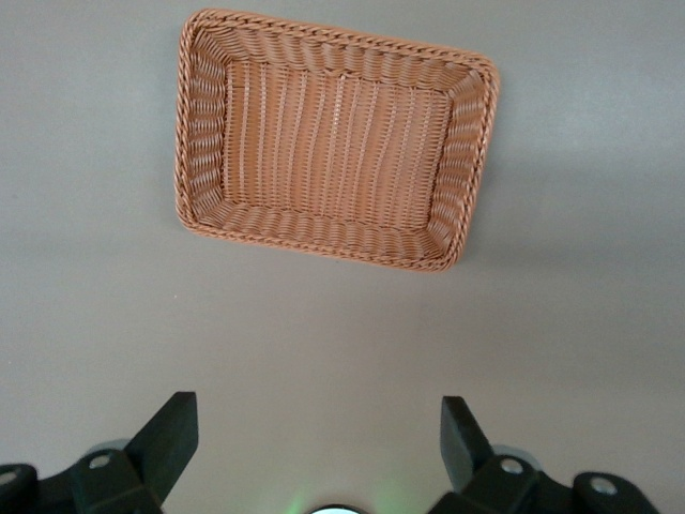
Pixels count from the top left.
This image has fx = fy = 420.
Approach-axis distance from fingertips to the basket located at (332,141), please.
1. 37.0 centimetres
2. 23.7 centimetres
1.
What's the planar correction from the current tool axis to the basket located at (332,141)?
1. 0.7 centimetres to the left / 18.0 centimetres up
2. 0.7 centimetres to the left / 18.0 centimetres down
1.
